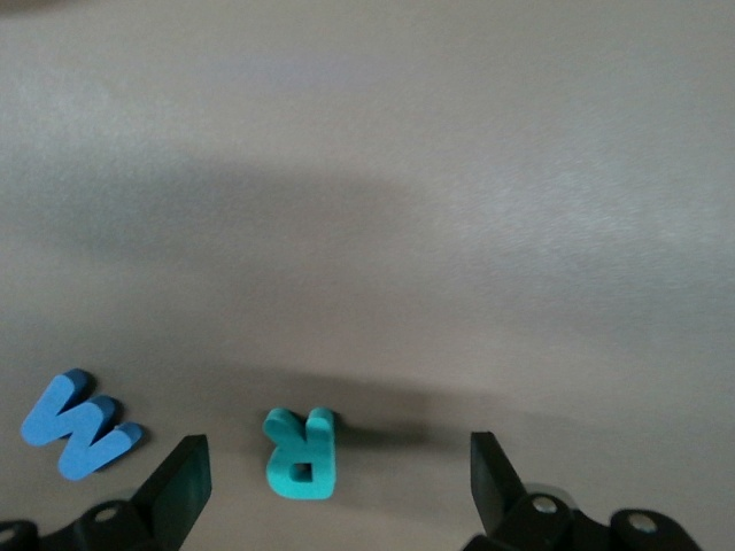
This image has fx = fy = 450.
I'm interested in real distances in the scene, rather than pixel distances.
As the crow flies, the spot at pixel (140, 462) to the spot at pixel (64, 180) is 11 cm.
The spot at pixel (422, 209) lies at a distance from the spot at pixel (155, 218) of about 10 cm.
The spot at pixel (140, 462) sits 18 cm from the camera.
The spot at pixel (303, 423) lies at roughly 17 cm from the camera.
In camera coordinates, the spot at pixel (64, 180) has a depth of 16 cm.
